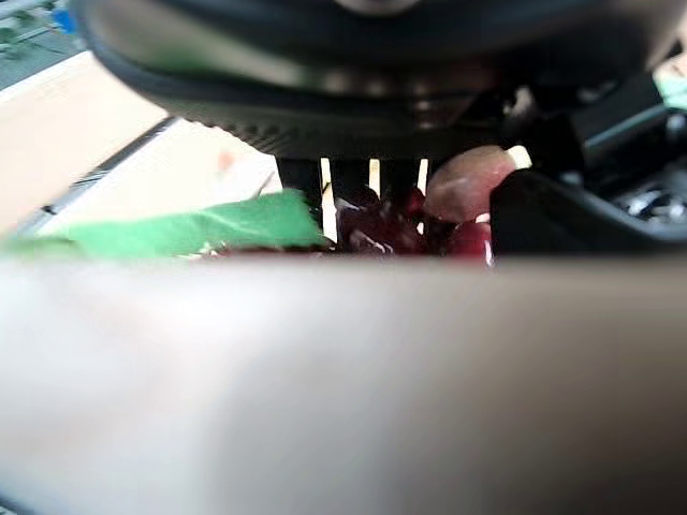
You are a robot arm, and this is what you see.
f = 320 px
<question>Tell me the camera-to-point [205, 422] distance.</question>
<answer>It's roughly 73 millimeters from the lens.</answer>
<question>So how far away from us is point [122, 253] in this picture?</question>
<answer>105 millimeters, roughly.</answer>
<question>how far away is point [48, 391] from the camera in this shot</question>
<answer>Its depth is about 77 millimeters.</answer>
